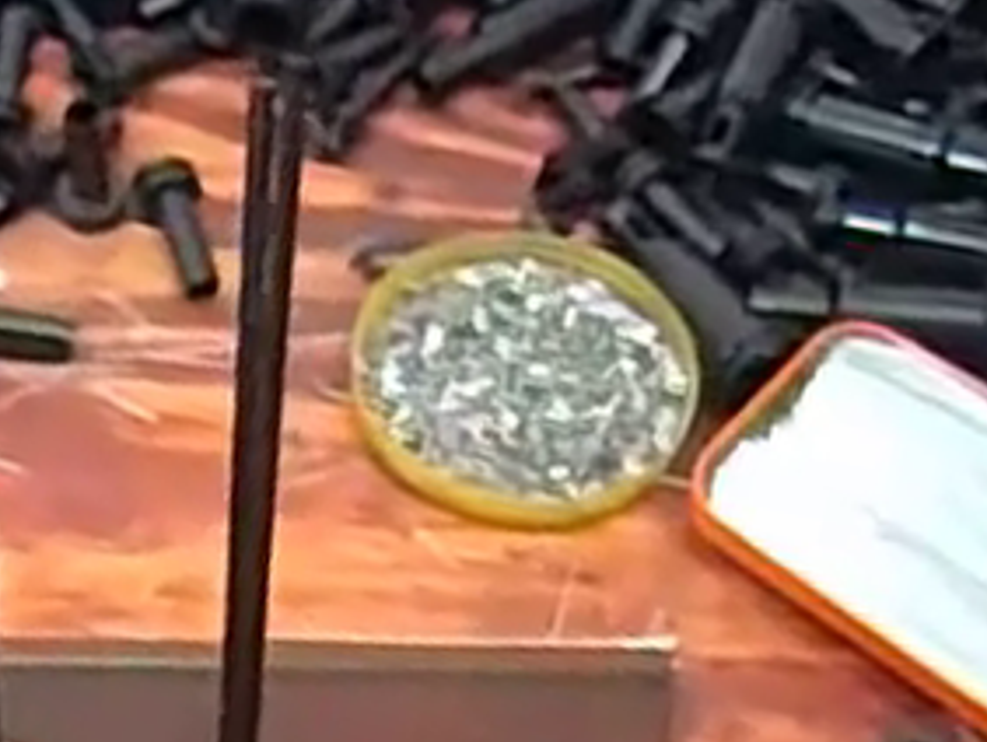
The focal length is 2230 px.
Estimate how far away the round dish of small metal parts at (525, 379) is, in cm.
55.7
